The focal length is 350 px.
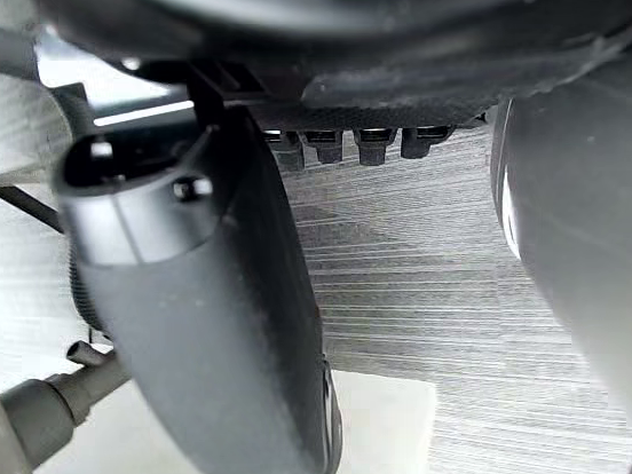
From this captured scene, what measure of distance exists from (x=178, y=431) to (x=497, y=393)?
0.735 metres

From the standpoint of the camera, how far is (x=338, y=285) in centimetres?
71.7

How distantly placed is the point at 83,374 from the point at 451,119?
1.498 ft

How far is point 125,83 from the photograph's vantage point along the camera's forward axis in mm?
51

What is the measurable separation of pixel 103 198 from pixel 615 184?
140mm

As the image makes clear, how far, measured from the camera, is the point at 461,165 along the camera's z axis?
55.2 centimetres

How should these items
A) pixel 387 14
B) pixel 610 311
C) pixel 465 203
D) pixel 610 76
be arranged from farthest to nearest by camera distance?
pixel 465 203, pixel 610 311, pixel 610 76, pixel 387 14

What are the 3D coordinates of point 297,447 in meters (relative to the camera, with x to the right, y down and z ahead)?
(-0.004, 0.041, 0.068)

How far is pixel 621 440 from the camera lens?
56.3 centimetres

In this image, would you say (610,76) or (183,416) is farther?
(610,76)

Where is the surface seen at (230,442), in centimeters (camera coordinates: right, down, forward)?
(-1.5, 3.6, 6.3)

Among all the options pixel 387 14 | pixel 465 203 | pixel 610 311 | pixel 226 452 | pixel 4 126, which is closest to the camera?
pixel 387 14

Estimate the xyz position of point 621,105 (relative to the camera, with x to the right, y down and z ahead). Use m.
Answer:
(0.091, -0.039, 0.095)

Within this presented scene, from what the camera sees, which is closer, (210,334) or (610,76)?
(210,334)

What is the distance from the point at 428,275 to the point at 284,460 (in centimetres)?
60.2

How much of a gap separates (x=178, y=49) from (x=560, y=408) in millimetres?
789

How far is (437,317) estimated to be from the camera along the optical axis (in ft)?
2.116

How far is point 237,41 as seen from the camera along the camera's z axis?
4.5 centimetres

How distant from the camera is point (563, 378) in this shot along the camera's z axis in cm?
57.8

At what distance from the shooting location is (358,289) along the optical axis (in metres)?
0.700

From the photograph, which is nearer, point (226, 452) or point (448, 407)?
point (226, 452)

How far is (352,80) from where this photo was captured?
5.4 cm

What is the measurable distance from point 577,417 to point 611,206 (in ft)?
2.253
